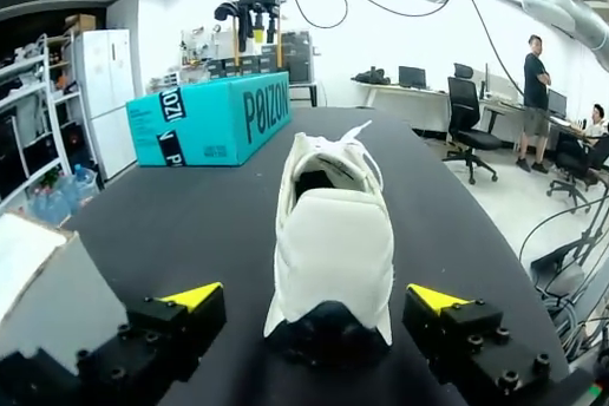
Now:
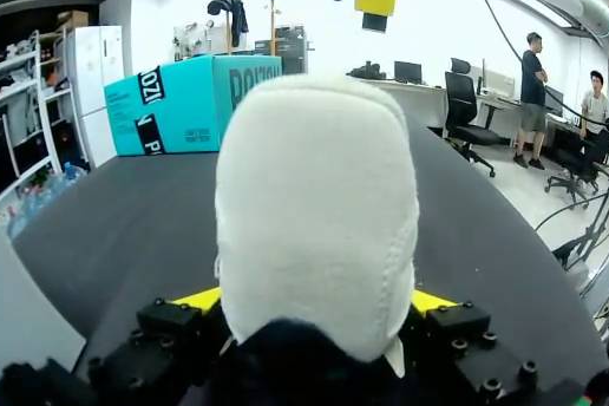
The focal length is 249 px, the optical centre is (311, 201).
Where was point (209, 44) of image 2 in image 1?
[216, 48]
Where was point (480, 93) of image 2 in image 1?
[484, 98]
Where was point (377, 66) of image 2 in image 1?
[381, 71]
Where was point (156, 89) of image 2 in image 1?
[177, 108]
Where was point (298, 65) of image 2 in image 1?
[304, 69]
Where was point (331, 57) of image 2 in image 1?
[336, 62]
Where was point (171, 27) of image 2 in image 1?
[178, 31]
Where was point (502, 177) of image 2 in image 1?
[504, 181]
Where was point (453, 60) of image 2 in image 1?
[456, 65]
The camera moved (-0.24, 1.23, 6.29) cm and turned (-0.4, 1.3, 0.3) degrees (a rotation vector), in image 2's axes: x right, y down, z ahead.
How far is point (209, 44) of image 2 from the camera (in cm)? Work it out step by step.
In image 1: (216, 48)
Lens distortion: too large to triangulate
Depth by eye: about 264.9 cm
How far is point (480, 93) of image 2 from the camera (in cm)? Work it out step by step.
In image 1: (484, 98)
Lens distortion: too large to triangulate
Depth by eye: about 235.7 cm
